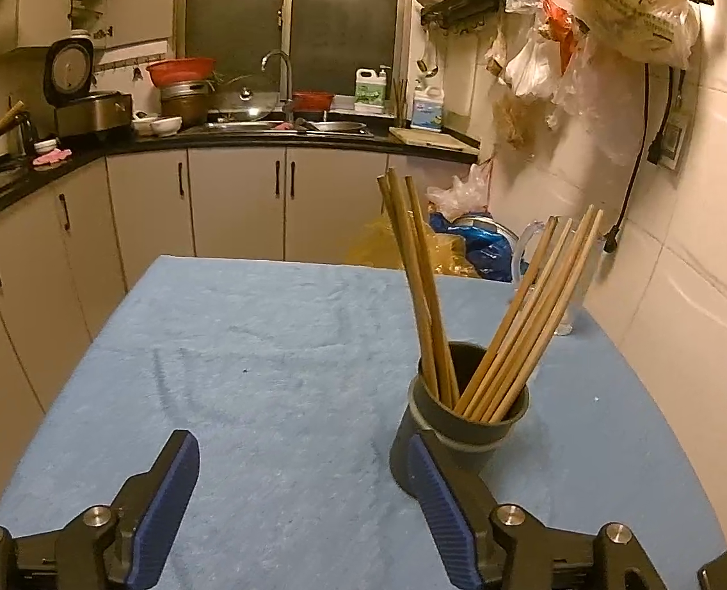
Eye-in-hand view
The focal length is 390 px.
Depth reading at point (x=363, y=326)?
46 cm or so.

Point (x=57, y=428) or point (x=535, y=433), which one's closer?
Going with point (x=57, y=428).

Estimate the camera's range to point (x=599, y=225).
The camera is 23 cm from point (x=599, y=225).

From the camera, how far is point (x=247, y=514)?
Looks like 24 cm.

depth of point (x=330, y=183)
The depth is 140 cm.

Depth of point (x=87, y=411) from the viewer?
Roughly 28 cm from the viewpoint.

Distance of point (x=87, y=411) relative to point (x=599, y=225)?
I get 44 cm.

